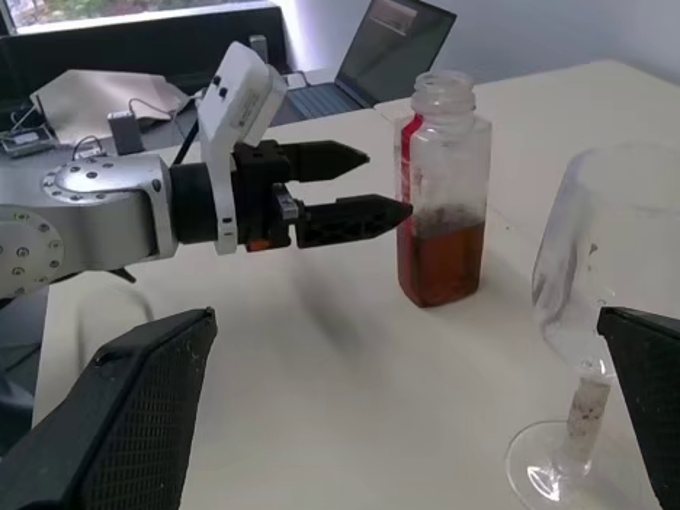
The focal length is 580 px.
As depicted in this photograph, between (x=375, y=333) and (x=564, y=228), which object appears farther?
(x=375, y=333)

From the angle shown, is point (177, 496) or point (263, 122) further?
point (263, 122)

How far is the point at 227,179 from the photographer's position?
32.3 cm

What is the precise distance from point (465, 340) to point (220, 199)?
18.4cm

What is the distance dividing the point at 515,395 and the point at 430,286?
96mm

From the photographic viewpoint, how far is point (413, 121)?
353mm

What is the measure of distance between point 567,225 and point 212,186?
195mm

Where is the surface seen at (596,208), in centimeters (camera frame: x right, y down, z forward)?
(8.5, -1.5, 19.0)

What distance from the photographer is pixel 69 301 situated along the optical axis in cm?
44.9

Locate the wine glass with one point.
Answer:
(573,298)

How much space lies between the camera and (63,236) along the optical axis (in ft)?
0.974

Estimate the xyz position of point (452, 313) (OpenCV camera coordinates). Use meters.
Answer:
(0.079, 0.042, 0.403)

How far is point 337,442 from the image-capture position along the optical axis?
1.053 feet

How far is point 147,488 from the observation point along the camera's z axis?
69mm

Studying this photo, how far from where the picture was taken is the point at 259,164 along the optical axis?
33.1 centimetres

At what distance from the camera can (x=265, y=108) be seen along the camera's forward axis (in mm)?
322

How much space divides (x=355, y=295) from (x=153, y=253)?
156 millimetres

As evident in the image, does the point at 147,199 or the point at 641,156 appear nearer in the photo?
the point at 641,156
